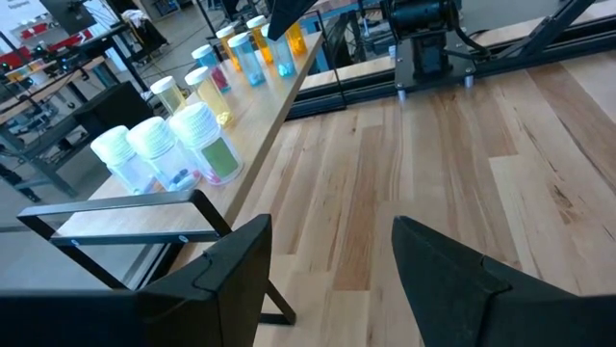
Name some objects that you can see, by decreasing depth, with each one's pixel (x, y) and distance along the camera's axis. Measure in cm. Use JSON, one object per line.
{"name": "black metal frame", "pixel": [560, 41], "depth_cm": 47.3}
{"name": "clear plastic jar", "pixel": [227, 33], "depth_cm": 44.7}
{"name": "yellow bottle", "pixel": [294, 36], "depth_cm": 44.0}
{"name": "clear plastic jar", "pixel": [255, 24], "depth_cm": 41.7}
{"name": "clear plastic jar", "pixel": [204, 56], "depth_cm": 40.2}
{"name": "clear plastic jar", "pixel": [284, 64], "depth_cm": 39.8}
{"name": "clear plastic jar", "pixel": [240, 43], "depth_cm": 37.9}
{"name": "wooden shelf", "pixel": [260, 112], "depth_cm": 33.6}
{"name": "clear plastic jar", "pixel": [166, 89], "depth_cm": 33.5}
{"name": "clear plastic jar", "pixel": [200, 81], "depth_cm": 31.5}
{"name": "black metal frame", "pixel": [29, 217], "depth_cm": 27.4}
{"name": "clear plastic jar", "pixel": [112, 146], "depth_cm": 25.5}
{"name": "clear plastic jar", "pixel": [152, 139], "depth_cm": 24.2}
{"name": "clear plastic jar", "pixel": [195, 125], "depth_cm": 22.5}

